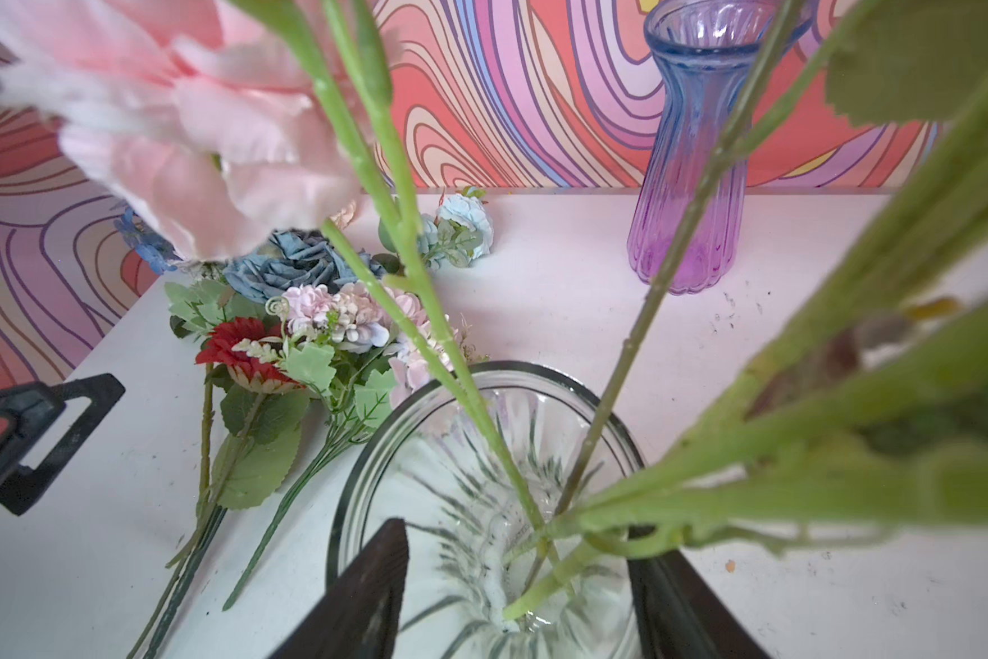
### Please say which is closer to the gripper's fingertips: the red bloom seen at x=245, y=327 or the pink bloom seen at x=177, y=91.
pink bloom

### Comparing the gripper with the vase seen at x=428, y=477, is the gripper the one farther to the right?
Yes

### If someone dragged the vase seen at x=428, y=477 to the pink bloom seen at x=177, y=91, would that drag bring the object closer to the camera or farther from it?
closer

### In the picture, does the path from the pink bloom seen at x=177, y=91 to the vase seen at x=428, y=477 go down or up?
down

